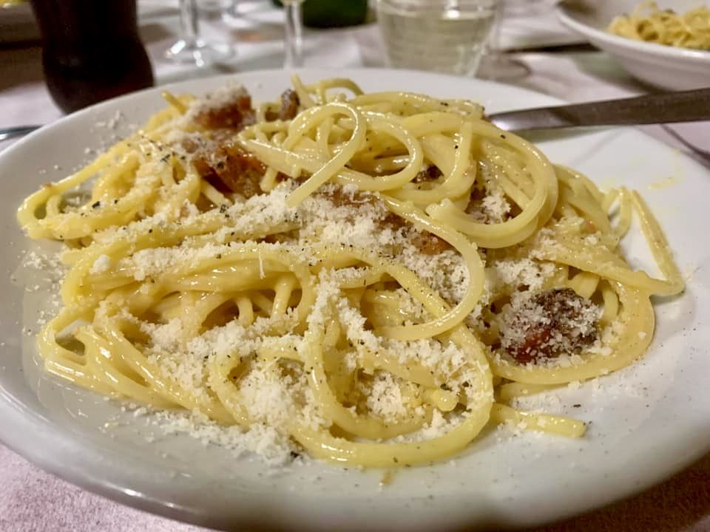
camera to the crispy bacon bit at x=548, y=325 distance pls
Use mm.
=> 256 millimetres
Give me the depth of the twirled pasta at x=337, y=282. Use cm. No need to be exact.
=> 26 centimetres
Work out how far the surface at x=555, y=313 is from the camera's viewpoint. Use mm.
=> 256 millimetres
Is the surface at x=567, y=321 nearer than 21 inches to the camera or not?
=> Yes
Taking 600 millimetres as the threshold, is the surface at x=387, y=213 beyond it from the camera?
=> No
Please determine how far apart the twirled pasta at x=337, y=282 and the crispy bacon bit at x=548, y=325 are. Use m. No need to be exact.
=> 0.06 metres
